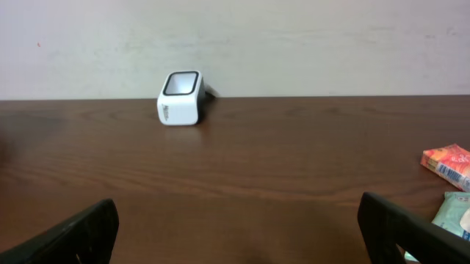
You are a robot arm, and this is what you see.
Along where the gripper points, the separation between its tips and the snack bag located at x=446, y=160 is 0.212 m.
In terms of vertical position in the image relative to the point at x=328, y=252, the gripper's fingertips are further up.
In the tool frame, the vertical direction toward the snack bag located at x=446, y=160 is down.
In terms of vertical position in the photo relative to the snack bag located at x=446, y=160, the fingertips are further down.
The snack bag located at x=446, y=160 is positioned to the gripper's right.
